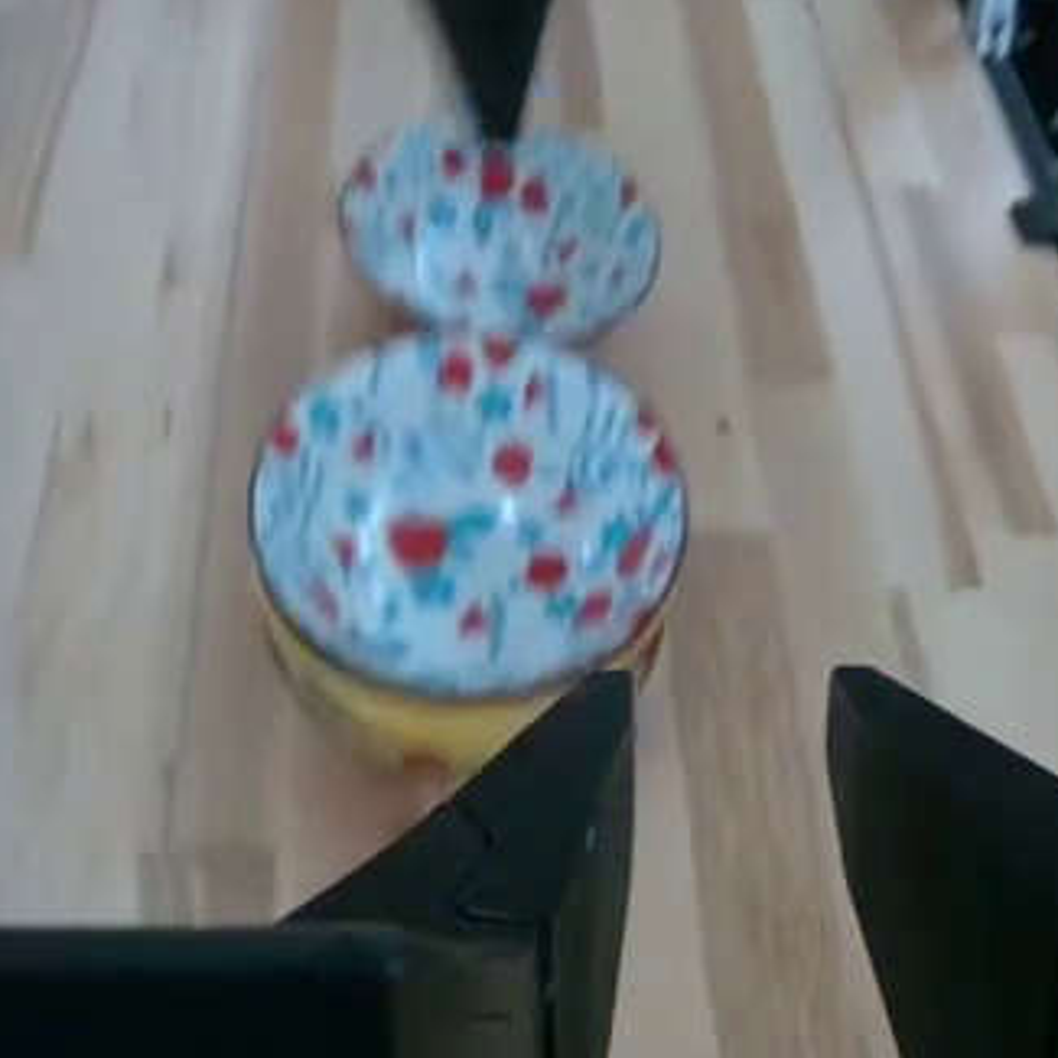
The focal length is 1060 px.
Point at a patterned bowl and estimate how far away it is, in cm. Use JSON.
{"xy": [502, 232], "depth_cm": 44.9}
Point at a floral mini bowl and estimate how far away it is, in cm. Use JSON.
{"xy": [467, 499], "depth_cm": 34.2}
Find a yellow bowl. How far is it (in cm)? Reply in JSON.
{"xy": [454, 734], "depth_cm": 27.0}
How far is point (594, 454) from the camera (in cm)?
33.1
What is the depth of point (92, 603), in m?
0.348
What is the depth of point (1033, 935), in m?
0.064
